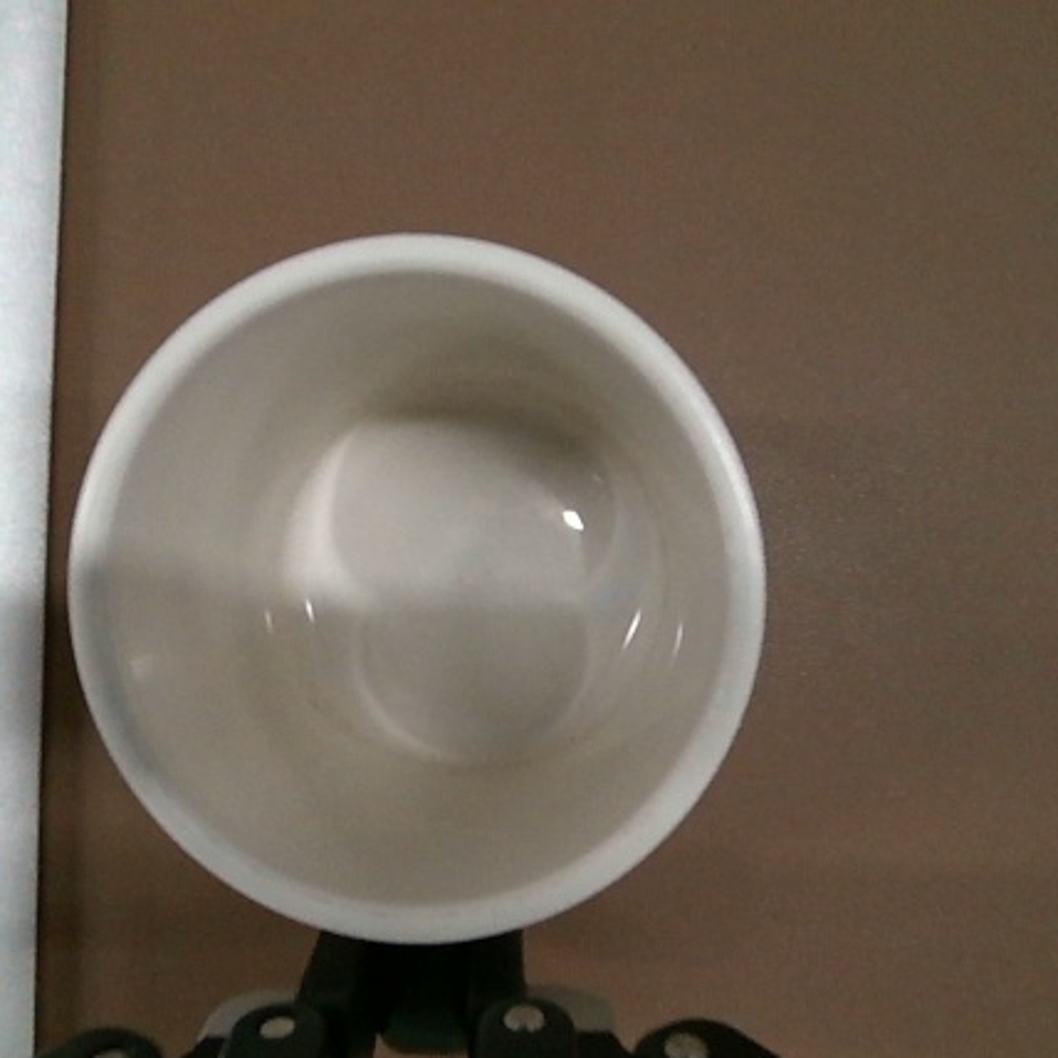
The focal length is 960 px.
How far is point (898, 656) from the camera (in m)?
0.218
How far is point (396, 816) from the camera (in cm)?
16.8
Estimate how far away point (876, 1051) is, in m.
0.218
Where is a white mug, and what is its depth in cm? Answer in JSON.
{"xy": [418, 537], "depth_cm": 20.4}
